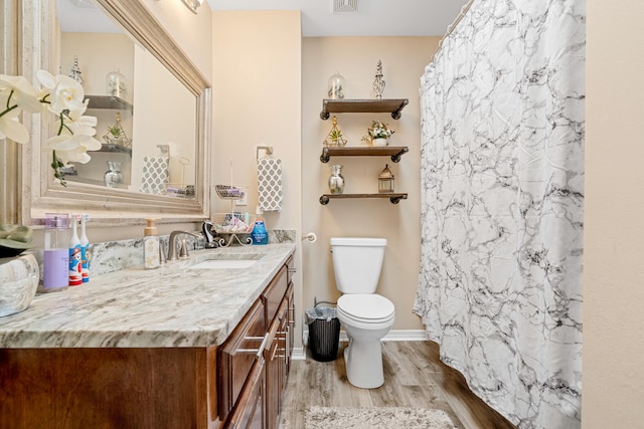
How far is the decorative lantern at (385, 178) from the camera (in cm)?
227.1
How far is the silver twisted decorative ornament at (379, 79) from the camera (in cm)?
223.2
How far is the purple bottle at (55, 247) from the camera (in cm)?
75.3
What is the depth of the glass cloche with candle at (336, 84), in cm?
224.8
